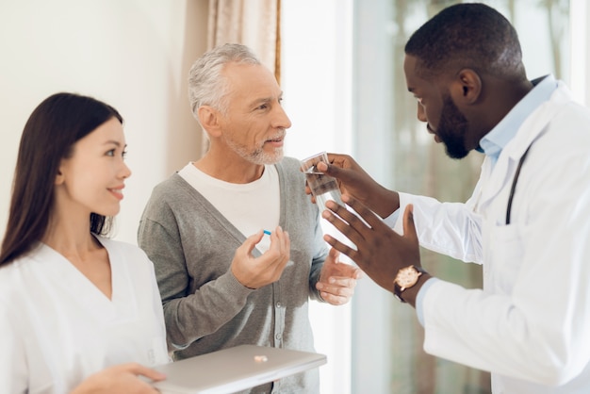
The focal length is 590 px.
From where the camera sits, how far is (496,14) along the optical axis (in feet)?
3.91

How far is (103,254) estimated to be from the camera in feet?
4.82

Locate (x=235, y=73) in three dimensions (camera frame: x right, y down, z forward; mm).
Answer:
(-178, -365, 1752)

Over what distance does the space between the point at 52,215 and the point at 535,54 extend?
2.05m

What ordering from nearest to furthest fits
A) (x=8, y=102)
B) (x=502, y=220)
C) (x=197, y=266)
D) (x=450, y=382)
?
1. (x=502, y=220)
2. (x=197, y=266)
3. (x=8, y=102)
4. (x=450, y=382)

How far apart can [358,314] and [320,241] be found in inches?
49.0

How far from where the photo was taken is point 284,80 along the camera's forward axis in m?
2.86

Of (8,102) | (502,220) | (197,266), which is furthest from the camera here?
(8,102)

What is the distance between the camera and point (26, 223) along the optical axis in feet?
4.32

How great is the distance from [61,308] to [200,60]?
0.90 m

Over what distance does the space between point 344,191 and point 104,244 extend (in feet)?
2.26

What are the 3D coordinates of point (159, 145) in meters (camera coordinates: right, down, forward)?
(-0.66, -0.25, 2.90)

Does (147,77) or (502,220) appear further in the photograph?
(147,77)

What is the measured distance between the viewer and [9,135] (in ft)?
7.47

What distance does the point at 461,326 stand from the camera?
3.50 ft

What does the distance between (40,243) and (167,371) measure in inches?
16.6

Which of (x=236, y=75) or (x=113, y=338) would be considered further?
(x=236, y=75)

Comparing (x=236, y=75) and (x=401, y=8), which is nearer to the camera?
(x=236, y=75)

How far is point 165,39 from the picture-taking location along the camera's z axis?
2926 millimetres

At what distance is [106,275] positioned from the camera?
4.66ft

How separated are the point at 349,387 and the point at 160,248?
66.6 inches

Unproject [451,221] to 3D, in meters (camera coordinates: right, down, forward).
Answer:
(0.45, 0.07, 1.67)

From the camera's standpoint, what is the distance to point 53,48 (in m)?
2.40
